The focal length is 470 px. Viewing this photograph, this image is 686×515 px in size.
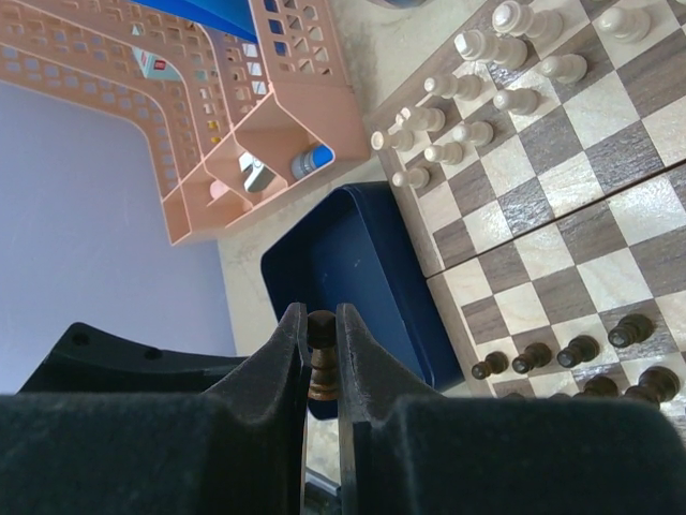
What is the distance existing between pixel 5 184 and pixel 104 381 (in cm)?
52.2

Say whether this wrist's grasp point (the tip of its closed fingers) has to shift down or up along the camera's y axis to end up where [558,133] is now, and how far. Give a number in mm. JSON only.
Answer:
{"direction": "up", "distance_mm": 89}

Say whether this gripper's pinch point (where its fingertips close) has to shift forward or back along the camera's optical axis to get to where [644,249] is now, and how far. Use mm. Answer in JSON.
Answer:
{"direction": "forward", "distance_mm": 98}

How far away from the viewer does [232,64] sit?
458 mm

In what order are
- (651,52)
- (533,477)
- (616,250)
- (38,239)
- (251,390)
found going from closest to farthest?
(533,477) < (251,390) < (651,52) < (616,250) < (38,239)

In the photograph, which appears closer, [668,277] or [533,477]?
[533,477]

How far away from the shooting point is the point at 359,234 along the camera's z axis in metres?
0.457

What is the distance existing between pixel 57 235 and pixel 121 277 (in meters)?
0.099

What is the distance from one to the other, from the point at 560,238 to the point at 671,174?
65 mm

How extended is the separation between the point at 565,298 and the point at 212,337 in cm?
57.1

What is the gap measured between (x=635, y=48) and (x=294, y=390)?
0.836 feet

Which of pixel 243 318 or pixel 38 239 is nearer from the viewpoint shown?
pixel 38 239

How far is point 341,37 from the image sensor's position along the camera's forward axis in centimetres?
43.6

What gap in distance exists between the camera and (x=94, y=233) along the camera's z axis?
2.080ft

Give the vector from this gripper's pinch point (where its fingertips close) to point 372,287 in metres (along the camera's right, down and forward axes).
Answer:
(0.034, 0.011, 0.305)

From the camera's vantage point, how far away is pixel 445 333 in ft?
1.186

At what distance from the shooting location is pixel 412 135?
1.162 feet

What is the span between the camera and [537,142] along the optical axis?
28.4 centimetres

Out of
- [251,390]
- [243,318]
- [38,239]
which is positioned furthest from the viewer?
[243,318]

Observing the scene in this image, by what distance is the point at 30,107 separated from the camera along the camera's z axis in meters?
0.597

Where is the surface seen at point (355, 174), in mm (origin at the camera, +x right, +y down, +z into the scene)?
(11, -80, 450)

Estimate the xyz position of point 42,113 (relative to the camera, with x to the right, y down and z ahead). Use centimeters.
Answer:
(-40.2, -19.2, 60.5)

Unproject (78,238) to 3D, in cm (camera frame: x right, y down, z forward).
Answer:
(-36.2, -2.6, 62.1)

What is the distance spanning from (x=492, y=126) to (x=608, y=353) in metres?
0.155

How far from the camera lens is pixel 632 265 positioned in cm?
25.3

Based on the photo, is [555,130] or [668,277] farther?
[555,130]

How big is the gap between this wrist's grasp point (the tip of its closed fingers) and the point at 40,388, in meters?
0.137
